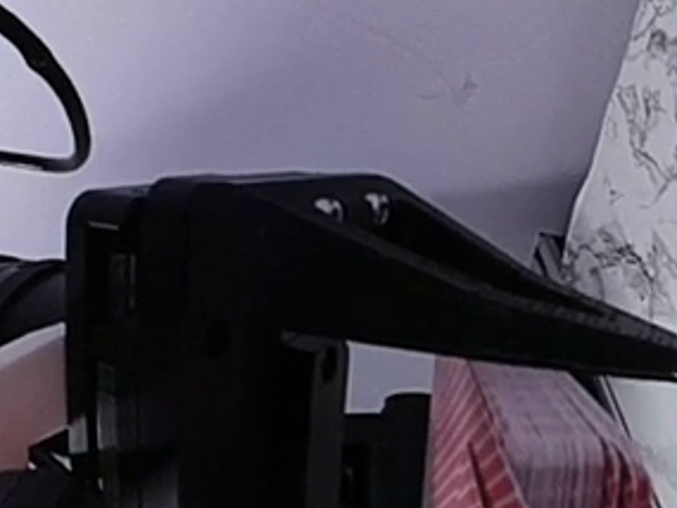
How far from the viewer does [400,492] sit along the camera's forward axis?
0.37m

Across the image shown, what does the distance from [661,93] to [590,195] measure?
0.339ft

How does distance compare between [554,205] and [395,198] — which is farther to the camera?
[554,205]

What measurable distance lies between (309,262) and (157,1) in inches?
16.55

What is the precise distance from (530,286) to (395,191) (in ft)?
0.12

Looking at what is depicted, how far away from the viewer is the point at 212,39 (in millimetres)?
512

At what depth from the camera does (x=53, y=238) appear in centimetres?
58.4

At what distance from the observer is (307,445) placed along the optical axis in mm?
174

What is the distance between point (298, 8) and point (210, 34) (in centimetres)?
5.8

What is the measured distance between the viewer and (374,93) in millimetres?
538

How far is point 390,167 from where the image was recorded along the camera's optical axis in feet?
1.86

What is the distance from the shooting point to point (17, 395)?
129mm

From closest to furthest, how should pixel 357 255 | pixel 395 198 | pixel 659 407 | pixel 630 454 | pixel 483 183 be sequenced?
pixel 630 454
pixel 357 255
pixel 395 198
pixel 659 407
pixel 483 183

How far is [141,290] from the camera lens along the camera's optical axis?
5.15 inches

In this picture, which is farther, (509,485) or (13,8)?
(13,8)

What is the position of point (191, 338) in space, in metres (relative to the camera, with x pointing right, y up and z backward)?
(-0.024, -0.013, -0.130)

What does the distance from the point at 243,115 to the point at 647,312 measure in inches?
11.40

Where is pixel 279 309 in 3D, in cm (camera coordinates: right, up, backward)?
(-0.9, -0.8, -12.5)

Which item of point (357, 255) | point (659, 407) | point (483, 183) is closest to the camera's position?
point (357, 255)

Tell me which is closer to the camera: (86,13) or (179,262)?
(179,262)

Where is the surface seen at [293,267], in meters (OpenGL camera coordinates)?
(-0.007, -0.002, -0.124)

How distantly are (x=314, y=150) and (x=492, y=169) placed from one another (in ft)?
0.41

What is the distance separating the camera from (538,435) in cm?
9.2
